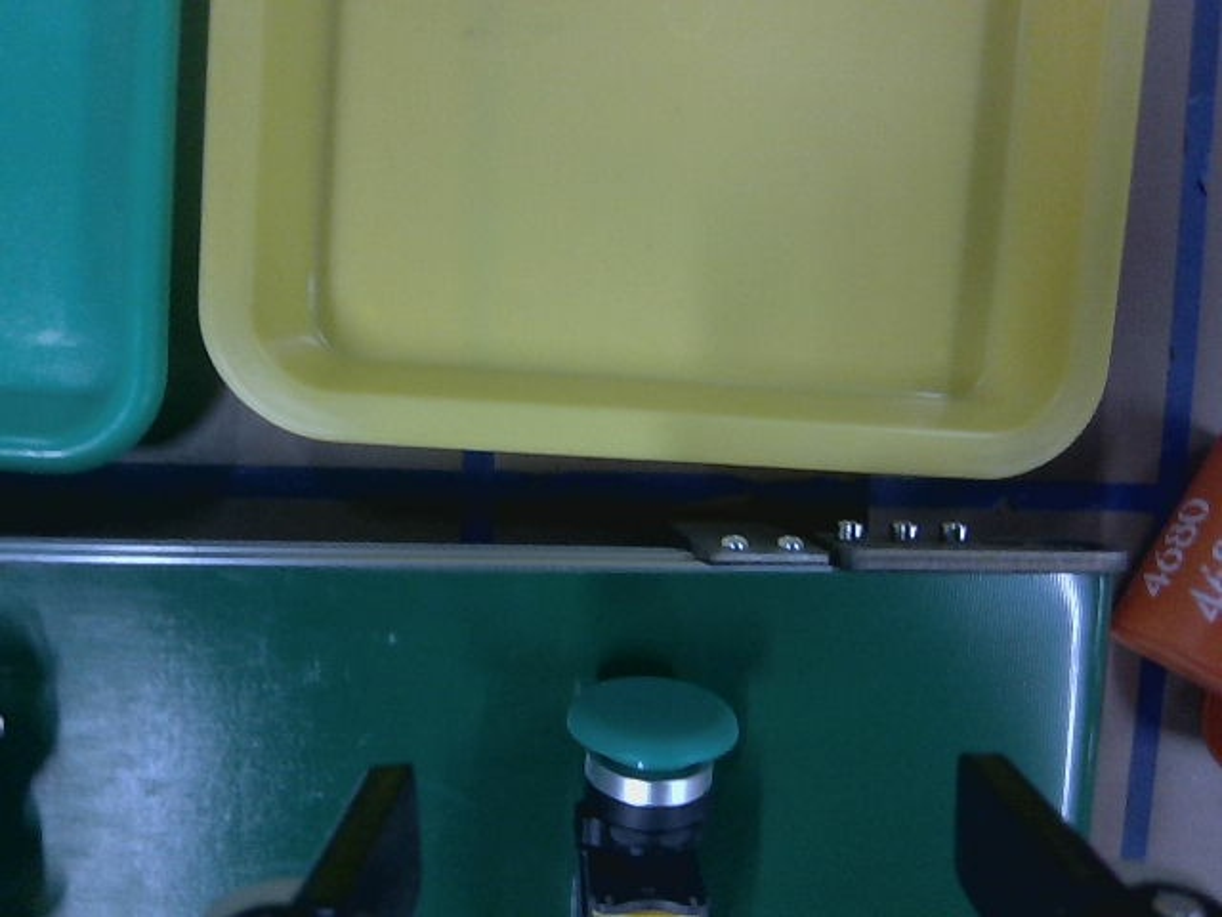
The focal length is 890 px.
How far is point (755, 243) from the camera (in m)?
0.280
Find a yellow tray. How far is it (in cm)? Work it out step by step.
Position in the image: (787, 234)
Edges: (205, 238), (1121, 238)
Apparent span = 1121 - 205 = 916 px
Physical span ~ 26.2 cm
Distance = focal length * physical span / apparent span = 890 * 26.2 / 916 = 25.5 cm
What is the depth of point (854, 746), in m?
0.229
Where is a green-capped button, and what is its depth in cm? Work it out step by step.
Position in the image: (642, 725)
Edges: (568, 725), (736, 725)
Apparent span = 736 - 568 = 168 px
Physical span ~ 4.0 cm
Distance = focal length * physical span / apparent span = 890 * 4.0 / 168 = 21.2 cm
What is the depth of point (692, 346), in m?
0.281
